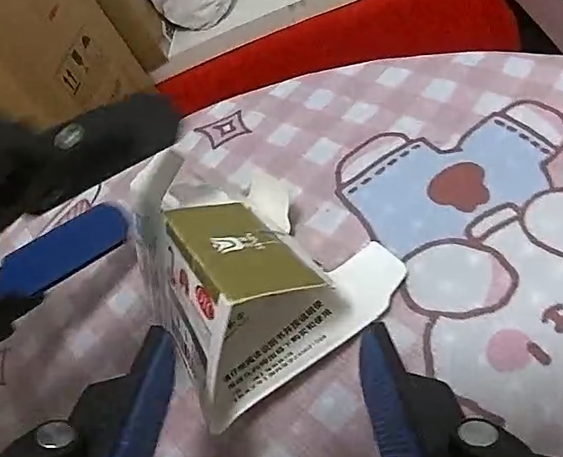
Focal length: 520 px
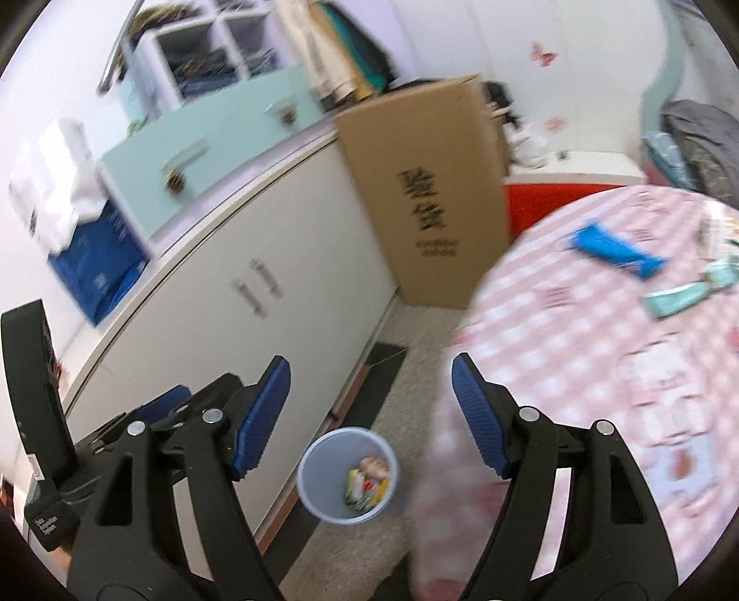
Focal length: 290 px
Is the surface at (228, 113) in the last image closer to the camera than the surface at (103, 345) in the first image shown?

no

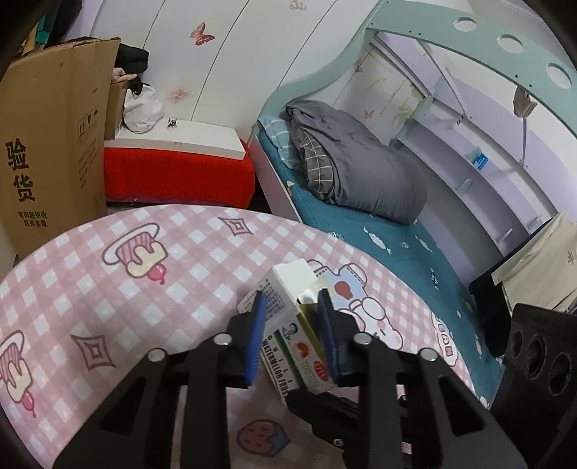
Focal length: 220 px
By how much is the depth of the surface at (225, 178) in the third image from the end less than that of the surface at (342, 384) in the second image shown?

0.732 m

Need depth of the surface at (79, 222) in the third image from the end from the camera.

approx. 0.191 m

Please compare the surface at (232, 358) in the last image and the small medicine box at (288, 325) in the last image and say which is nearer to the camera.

the surface at (232, 358) in the last image

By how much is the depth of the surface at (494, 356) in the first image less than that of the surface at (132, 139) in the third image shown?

0.549 m

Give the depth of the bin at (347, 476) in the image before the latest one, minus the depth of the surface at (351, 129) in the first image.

0.496 m

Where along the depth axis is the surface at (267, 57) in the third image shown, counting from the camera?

approx. 0.859 m

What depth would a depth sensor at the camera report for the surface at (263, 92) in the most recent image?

approx. 1.022 m

